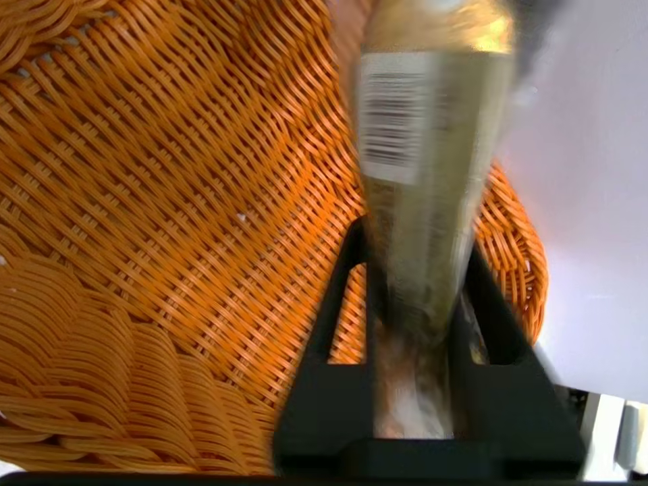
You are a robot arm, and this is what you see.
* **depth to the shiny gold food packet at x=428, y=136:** 6.8cm
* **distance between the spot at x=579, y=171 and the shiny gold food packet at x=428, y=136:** 18.4cm
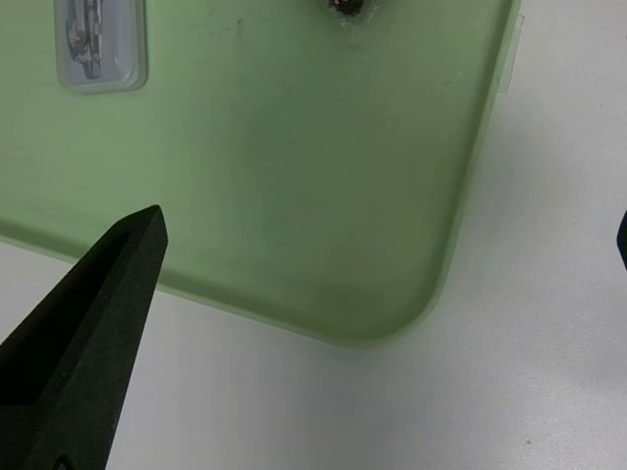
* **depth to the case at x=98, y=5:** 26.3cm
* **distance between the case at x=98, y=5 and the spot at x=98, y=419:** 22.6cm
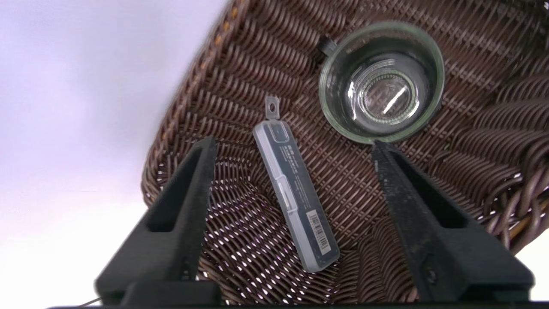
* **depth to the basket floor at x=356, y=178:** 23.4cm
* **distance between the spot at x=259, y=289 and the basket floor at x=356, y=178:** 11.6cm
